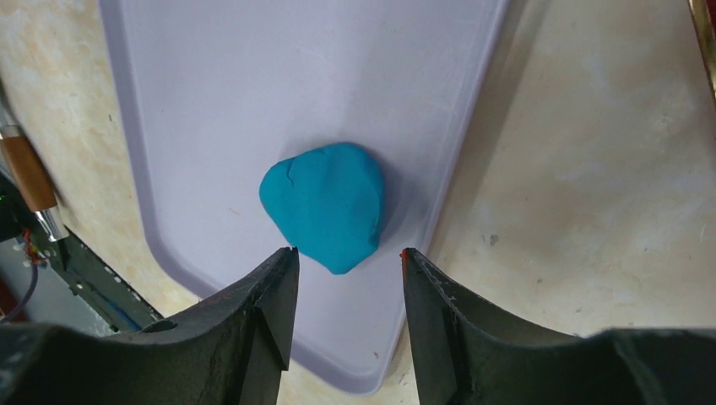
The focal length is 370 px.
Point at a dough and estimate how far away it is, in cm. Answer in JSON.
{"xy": [322, 187], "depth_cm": 17.3}
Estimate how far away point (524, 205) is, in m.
0.15
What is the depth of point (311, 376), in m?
0.28
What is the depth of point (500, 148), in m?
0.14
